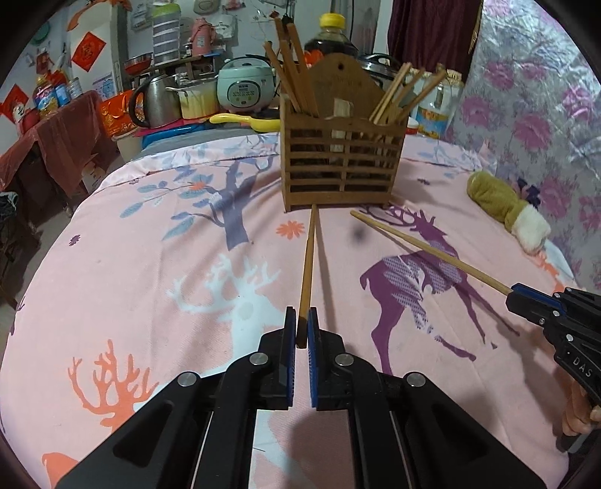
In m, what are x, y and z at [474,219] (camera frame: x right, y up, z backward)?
(0.283, 0.061, -0.297)

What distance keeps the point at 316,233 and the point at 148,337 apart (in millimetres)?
192

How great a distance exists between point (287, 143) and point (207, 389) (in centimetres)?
22.7

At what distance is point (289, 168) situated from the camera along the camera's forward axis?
0.242 meters

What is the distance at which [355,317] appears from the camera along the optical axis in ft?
0.580

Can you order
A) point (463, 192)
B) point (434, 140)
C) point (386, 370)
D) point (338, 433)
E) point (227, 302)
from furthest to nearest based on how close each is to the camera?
point (434, 140)
point (463, 192)
point (227, 302)
point (386, 370)
point (338, 433)

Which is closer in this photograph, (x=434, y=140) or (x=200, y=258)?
(x=200, y=258)

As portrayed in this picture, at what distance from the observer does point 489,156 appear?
1.563 feet

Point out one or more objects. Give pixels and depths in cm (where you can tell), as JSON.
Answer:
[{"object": "steel kettle", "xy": [157, 99], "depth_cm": 58.6}, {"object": "floral hanging", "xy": [544, 131]}, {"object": "pale rice cooker", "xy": [245, 86], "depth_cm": 60.8}, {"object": "pink bedsheet", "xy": [150, 263], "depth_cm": 20.1}]

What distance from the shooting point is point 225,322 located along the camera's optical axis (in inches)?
6.52

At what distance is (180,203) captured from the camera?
27.6 cm

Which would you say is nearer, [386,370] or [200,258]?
[386,370]

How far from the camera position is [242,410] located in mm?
53

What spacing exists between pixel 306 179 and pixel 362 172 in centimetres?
6.8

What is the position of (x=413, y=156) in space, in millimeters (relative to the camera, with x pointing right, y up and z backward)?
(255, 228, -450)

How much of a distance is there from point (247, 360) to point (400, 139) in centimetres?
27.3

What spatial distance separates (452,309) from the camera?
0.598 ft

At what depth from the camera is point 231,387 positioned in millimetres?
63
